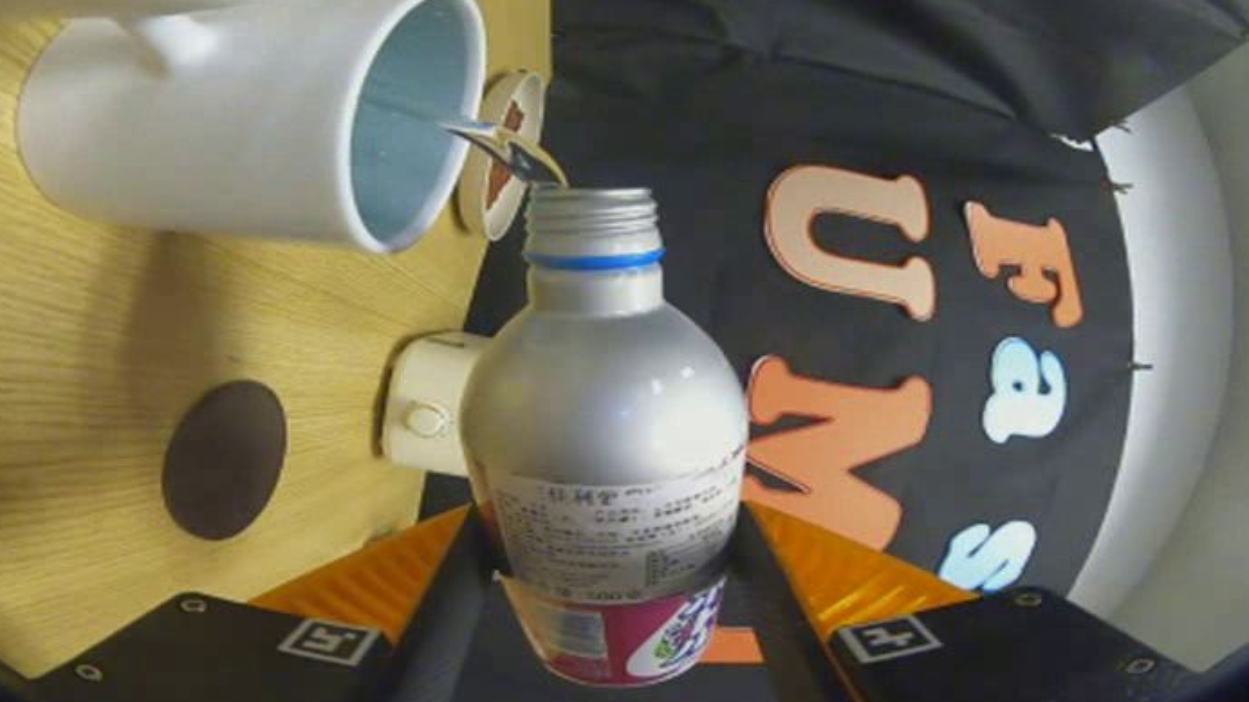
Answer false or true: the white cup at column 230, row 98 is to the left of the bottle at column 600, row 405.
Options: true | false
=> true
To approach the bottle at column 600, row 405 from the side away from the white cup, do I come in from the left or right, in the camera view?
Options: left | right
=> right
